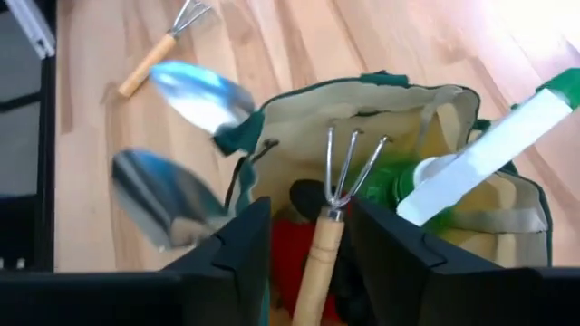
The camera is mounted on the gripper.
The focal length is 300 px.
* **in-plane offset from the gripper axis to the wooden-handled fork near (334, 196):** 0.6 inches right, then 0.9 inches down
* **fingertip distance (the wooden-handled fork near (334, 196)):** 2.6 inches
